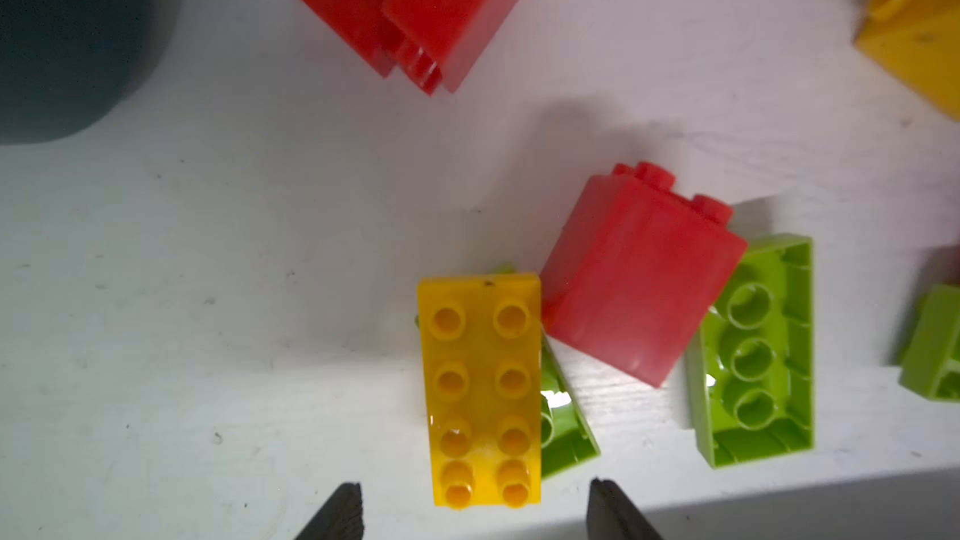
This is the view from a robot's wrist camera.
**Moving the yellow oblong brick at <481, 389> only sideways to close the gap with the red brick at <638, 279>, does it go left or right?**
Right

**As the camera sees it, on which side, right or left, is the yellow oblong brick at <481, 389> free to be touched without a sideways swipe also catching the red brick at <638, 279>?**
Left

**Viewed upside down, would the upturned green brick at <567, 440> look higher in the photo than the red brick at <638, 279>?**
Yes

